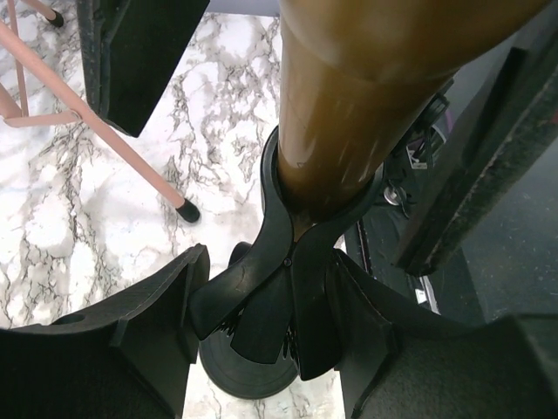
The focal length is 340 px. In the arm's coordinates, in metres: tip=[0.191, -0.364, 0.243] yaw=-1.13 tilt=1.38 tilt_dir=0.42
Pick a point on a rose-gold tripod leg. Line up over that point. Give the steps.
Rose-gold tripod leg: pixel (61, 89)
Spot straight below the gripper: (266, 257)
Error right in the image ≈ -0.167 m
Error up in the image ≈ 0.166 m
Image right, in the arm's axes = (cos(yaw), sin(yaw)) = (cos(-1.13), sin(-1.13)) = (0.427, -0.904)
Image up, in the arm's axes = (-sin(yaw), cos(yaw)) = (0.904, 0.427)
Move = error right * image right + error up * image up = -0.167 * (0.427, -0.904) + 0.166 * (0.904, 0.427) = (0.079, 0.222) m
New position = tip + move = (0.191, -0.364) + (0.079, 0.222) = (0.270, -0.142) m
Distance to move = sqrt(0.079^2 + 0.222^2) = 0.236 m
Lined up before the move (within 0.02 m)? 0.236 >= 0.02, so no
